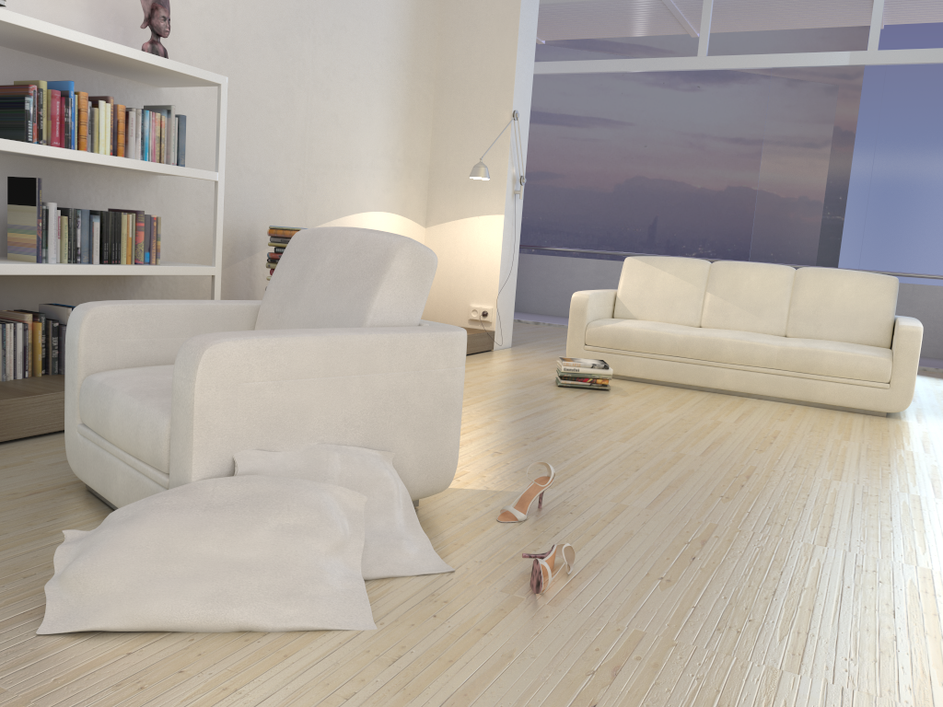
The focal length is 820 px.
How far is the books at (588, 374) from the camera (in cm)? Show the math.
Edge pixels: (557, 373), (612, 374)
Physical size ≈ 35.0 cm
Size in the image = √((612 − 557)² + (374 − 373)²) = 55 px
Distance = focal length × physical size / size in the image = 820 × 35.0 / 55 = 521.8 cm
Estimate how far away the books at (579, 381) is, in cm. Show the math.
Edge pixels: (556, 380), (609, 384)
Physical size ≈ 34.1 cm
Size in the image = √((609 − 556)² + (384 − 380)²) = 53 px
Distance = focal length × physical size / size in the image = 820 × 34.1 / 53 = 527.6 cm
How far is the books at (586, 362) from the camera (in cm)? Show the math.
Edge pixels: (557, 363), (607, 363)
Physical size ≈ 31.2 cm
Size in the image = 607 − 557 = 50 px
Distance = focal length × physical size / size in the image = 820 × 31.2 / 50 = 511.7 cm
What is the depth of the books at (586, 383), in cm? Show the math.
Edge pixels: (555, 380), (609, 384)
Physical size ≈ 34.5 cm
Size in the image = √((609 − 555)² + (384 − 380)²) = 54 px
Distance = focal length × physical size / size in the image = 820 × 34.5 / 54 = 523.9 cm
